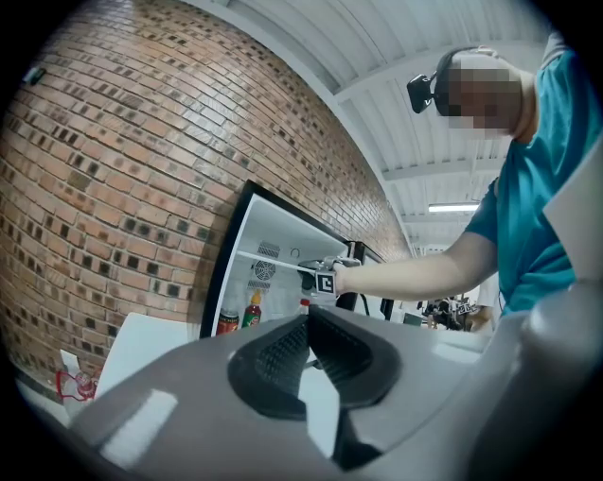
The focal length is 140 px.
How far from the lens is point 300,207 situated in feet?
2.593

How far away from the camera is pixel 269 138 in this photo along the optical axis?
626mm

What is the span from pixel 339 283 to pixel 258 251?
29.2 cm

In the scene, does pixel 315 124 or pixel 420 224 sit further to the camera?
pixel 420 224

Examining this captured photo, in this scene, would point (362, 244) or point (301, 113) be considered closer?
point (362, 244)

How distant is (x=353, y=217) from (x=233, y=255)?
116.3cm

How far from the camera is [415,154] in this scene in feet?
4.807

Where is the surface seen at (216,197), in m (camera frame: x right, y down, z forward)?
(-0.331, -0.165, 0.496)

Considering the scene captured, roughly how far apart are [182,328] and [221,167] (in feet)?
2.111

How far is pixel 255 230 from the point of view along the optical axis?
1.430 feet

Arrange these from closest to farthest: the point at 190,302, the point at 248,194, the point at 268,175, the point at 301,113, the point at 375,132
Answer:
the point at 248,194, the point at 190,302, the point at 268,175, the point at 301,113, the point at 375,132

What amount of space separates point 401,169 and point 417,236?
3163 mm

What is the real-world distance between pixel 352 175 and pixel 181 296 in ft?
4.725

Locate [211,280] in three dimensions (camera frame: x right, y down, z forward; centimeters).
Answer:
(-15.2, 6.8, 21.5)

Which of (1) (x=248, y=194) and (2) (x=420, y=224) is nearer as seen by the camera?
(1) (x=248, y=194)

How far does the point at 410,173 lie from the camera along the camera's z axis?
1.707 m

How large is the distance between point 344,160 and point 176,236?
1250 mm

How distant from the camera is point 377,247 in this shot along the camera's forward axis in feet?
5.501

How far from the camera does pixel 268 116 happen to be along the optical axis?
60.5 cm

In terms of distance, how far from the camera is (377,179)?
5.467ft

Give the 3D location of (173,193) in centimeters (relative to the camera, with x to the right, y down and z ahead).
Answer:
(-44.8, -16.5, 39.0)

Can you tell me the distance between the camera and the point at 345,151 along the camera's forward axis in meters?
1.104

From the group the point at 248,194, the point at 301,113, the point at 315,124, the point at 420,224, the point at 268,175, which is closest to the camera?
the point at 248,194
